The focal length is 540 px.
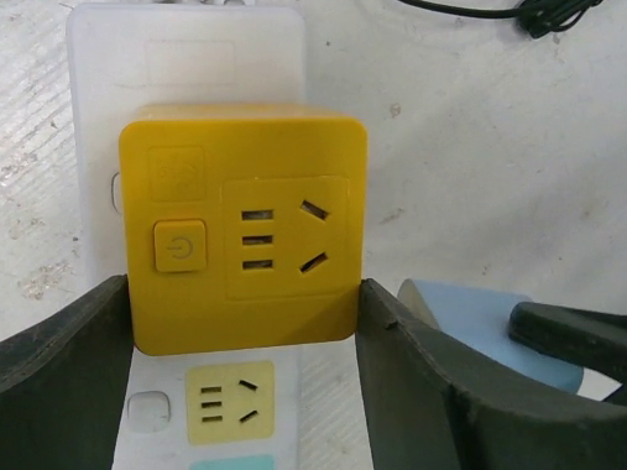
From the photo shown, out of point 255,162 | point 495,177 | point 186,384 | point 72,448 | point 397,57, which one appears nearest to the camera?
point 72,448

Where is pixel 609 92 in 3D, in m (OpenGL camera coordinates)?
(0.131, 0.064, -0.249)

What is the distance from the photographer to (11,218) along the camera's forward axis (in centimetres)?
19.6

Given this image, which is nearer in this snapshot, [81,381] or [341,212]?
[81,381]

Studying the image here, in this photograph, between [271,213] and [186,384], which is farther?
[186,384]

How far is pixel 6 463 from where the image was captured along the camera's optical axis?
71 millimetres

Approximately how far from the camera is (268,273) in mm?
132

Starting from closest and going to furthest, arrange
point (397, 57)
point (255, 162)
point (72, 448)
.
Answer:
point (72, 448) < point (255, 162) < point (397, 57)

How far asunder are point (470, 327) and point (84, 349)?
0.106 m

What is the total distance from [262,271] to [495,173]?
0.150m

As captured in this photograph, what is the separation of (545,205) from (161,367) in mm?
184

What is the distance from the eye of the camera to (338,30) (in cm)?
21.0

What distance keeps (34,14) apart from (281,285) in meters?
0.138

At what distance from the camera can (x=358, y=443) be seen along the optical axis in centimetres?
26.3

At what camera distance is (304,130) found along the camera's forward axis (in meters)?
0.126

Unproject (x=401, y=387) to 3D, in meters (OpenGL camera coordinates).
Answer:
(0.016, -0.028, -0.099)

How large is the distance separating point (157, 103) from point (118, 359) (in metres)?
0.082

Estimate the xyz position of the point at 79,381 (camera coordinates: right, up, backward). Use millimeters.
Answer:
(-45, -28, -99)

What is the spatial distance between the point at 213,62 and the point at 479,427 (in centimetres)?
13.9

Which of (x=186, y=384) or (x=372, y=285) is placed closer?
(x=372, y=285)

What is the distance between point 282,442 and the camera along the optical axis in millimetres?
220

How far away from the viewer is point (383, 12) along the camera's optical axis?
21.3 cm

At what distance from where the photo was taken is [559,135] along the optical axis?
0.813 ft
